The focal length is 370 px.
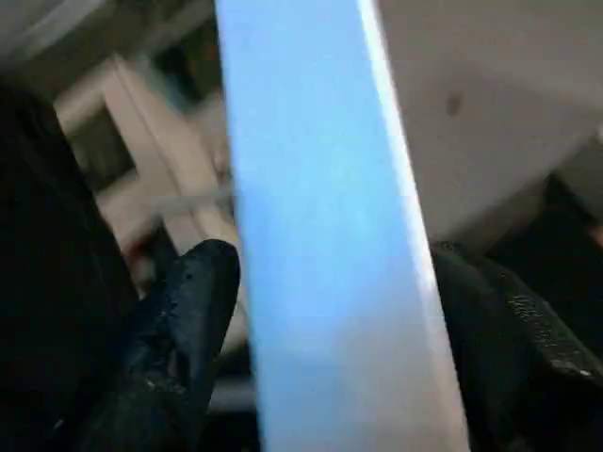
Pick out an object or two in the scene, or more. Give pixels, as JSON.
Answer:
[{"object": "white shaft", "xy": [320, 189]}]

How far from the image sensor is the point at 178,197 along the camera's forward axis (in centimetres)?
69.0
